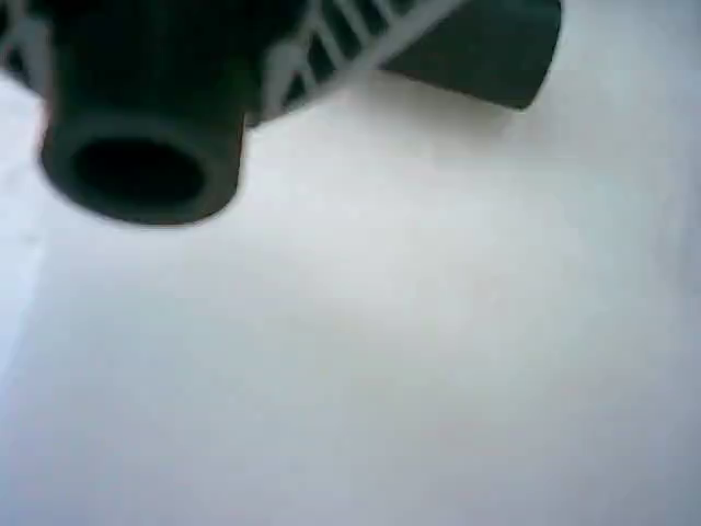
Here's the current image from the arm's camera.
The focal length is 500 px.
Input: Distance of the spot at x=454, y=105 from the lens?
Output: ~15.2 cm
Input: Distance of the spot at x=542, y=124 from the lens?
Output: ~15.3 cm
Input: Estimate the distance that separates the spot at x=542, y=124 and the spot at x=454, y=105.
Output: ~2.8 cm
